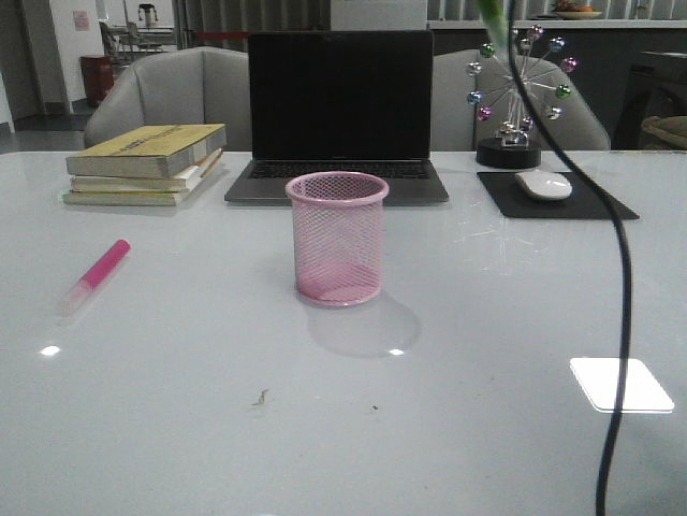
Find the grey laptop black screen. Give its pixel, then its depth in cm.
(349, 100), 87.4 cm
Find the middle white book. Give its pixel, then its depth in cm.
(185, 180), 71.3 cm
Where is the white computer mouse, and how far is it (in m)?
(542, 185), 0.705 m
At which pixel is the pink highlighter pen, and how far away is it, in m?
(117, 252), 0.542 m
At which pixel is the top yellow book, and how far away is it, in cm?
(147, 154), 69.8 cm
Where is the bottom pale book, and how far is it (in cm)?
(172, 199), 70.5 cm
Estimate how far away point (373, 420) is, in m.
0.340
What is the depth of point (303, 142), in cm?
89.1
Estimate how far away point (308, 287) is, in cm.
46.8
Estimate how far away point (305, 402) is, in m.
0.355
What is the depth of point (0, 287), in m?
0.507
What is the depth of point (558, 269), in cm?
53.5
